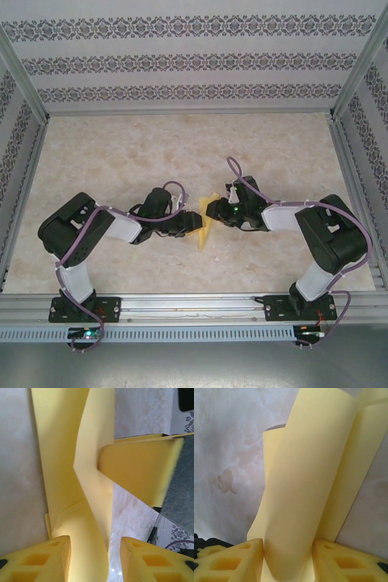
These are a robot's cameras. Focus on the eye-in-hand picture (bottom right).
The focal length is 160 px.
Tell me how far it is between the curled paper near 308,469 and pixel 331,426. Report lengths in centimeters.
2.2cm

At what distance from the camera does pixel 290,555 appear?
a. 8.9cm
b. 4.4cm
a. 8.9cm

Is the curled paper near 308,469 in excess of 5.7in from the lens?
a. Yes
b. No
b. No

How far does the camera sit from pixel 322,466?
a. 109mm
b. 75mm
b. 75mm

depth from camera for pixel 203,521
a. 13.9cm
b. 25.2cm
b. 25.2cm

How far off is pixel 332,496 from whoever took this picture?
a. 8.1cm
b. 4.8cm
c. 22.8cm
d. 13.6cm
a. 8.1cm

